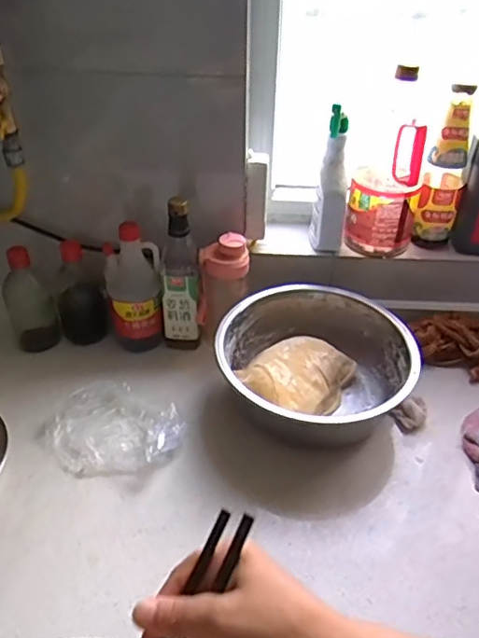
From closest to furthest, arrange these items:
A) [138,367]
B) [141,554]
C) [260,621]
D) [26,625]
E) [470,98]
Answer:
[260,621]
[26,625]
[141,554]
[470,98]
[138,367]

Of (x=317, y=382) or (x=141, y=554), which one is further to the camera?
(x=317, y=382)

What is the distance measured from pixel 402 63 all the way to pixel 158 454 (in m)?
0.687

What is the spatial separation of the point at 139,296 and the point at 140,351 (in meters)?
0.116

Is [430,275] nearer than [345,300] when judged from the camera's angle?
No

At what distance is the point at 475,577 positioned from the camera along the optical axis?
2.314 ft

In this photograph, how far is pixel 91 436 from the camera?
0.832 metres

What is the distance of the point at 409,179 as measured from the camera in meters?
0.917

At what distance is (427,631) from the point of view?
655 millimetres

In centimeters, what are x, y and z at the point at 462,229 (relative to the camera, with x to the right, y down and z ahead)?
(40.6, -16.2, 101.6)

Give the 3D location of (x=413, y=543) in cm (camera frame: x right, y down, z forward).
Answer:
(22.4, 28.9, 73.6)

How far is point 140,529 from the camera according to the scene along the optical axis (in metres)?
0.735

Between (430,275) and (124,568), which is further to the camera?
(430,275)

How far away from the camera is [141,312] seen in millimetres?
939

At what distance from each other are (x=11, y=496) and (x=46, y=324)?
325 millimetres

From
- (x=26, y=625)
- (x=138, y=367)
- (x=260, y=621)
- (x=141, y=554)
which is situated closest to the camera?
(x=260, y=621)

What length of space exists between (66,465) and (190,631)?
521 millimetres

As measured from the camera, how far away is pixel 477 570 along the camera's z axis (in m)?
0.714

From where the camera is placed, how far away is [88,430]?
84.1 cm

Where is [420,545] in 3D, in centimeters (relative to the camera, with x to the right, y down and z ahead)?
(23.4, 29.2, 73.6)

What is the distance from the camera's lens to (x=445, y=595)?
2.254ft

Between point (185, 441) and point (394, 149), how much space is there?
0.561m

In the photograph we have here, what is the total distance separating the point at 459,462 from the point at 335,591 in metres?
0.283
